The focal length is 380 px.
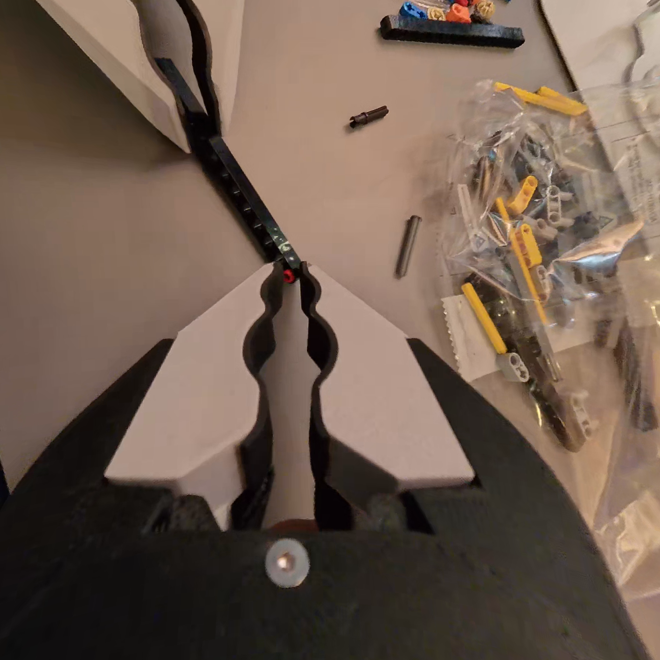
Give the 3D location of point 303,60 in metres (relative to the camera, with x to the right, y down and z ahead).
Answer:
(-0.014, -0.132, 0.173)

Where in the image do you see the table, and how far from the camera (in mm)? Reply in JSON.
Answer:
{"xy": [328, 170], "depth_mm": 172}

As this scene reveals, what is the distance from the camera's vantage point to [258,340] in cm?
9.9

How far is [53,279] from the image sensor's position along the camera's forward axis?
120 mm

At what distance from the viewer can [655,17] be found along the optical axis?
0.980ft

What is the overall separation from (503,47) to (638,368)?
0.202m

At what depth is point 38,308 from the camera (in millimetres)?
117

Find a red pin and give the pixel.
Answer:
(288,275)

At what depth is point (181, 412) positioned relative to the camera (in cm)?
7.3

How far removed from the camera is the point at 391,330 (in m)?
0.101

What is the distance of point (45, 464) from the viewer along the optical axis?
0.203ft

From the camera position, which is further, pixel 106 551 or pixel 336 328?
pixel 336 328

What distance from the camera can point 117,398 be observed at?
0.074 metres

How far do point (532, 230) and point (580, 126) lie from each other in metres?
0.093

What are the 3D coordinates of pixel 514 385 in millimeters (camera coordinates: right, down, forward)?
(90, 26, 202)

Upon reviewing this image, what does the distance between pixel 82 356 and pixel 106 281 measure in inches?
1.09

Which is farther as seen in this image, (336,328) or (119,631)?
(336,328)

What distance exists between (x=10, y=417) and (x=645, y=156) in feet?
1.102

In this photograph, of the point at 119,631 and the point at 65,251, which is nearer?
the point at 119,631
